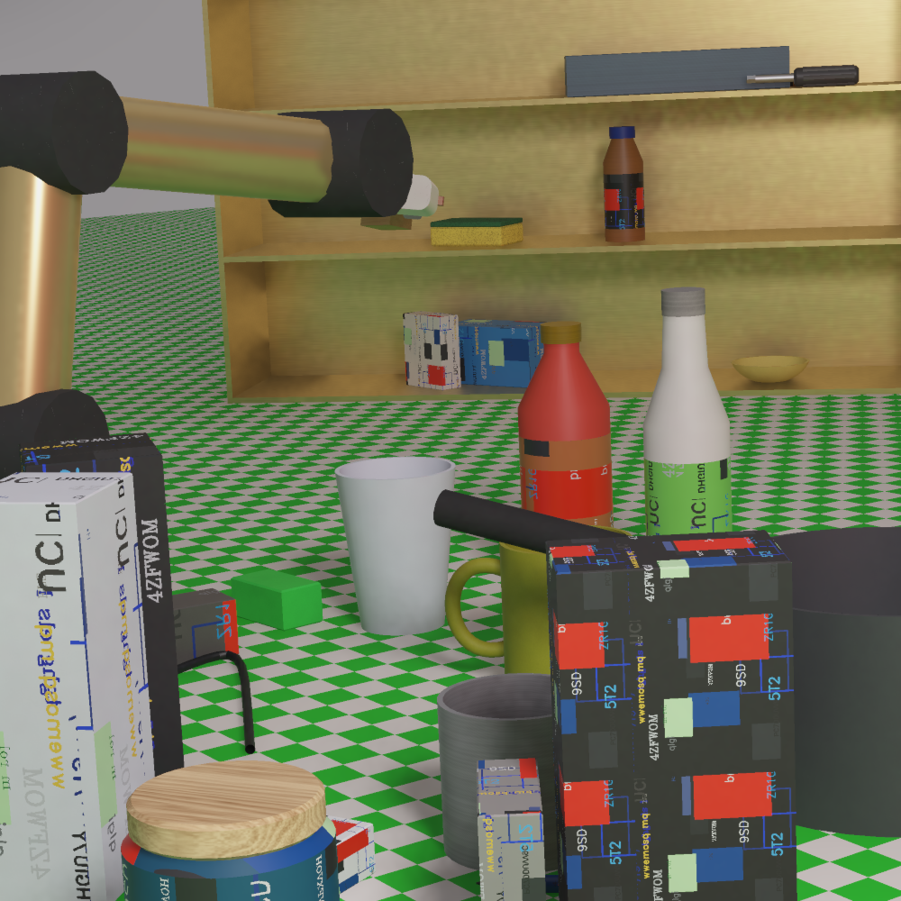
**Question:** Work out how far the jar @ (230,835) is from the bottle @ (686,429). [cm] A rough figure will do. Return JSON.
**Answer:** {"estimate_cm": 68}

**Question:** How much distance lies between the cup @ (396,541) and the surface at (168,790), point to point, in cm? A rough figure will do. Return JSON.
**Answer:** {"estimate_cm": 60}

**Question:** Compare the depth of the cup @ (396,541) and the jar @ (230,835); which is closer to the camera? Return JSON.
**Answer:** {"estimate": "jar"}

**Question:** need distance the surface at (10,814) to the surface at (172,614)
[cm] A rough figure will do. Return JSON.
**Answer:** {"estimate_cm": 14}

